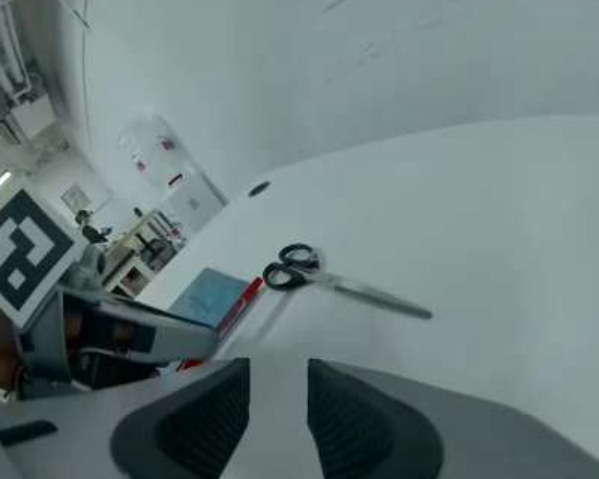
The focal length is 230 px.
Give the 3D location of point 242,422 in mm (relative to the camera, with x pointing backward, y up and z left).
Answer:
(-89, -89, 26)

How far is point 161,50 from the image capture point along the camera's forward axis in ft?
2.412

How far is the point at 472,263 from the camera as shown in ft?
0.508

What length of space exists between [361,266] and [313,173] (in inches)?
11.78

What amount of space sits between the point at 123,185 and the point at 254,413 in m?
3.946

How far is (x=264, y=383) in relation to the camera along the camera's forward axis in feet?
0.528

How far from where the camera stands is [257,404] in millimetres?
148

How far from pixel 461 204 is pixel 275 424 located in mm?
251

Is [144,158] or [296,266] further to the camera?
[144,158]

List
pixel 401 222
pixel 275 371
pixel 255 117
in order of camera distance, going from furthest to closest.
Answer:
1. pixel 255 117
2. pixel 401 222
3. pixel 275 371

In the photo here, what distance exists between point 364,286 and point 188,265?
369 millimetres

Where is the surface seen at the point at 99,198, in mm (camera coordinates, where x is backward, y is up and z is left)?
(-3948, 956, 4413)

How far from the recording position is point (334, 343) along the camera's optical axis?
16.4cm

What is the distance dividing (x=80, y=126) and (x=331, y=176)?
3.808 metres

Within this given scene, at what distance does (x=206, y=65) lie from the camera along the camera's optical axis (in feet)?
2.345

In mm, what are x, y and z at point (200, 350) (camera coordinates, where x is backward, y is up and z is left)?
(-158, -89, 78)

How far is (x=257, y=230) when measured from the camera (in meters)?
0.386

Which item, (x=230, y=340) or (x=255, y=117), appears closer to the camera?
(x=230, y=340)

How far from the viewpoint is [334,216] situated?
0.978 feet

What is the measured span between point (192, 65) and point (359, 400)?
1116 mm

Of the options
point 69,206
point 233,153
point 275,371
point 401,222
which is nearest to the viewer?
point 275,371

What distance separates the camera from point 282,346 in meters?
0.182
